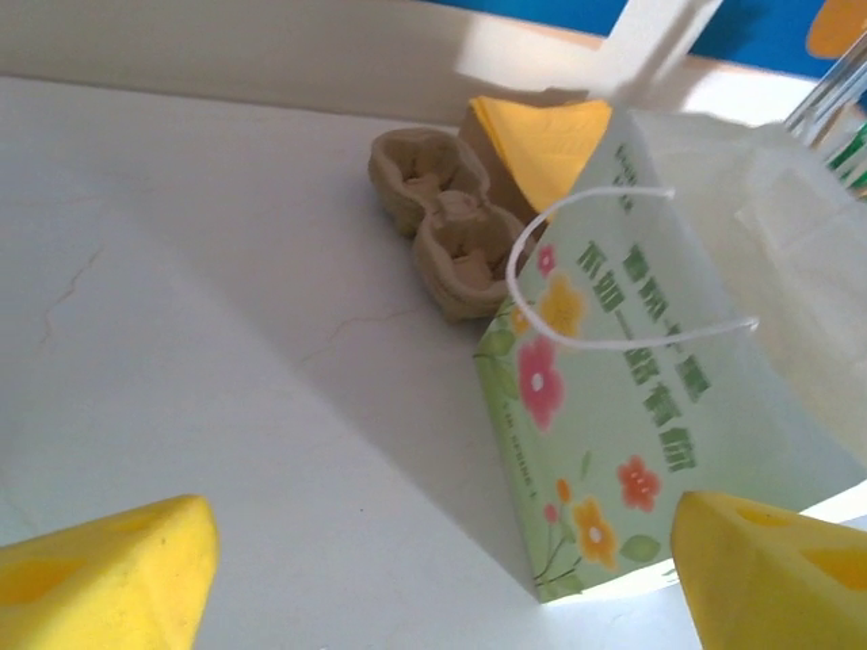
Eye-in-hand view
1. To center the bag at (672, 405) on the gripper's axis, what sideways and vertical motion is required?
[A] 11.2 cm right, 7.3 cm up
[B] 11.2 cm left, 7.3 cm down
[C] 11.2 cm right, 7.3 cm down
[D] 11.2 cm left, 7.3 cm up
[C]
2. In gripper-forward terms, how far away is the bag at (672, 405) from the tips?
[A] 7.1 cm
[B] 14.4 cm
[B]
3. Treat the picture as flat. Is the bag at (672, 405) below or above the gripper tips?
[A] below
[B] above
[B]
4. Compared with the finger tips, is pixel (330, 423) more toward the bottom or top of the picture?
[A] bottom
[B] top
[B]
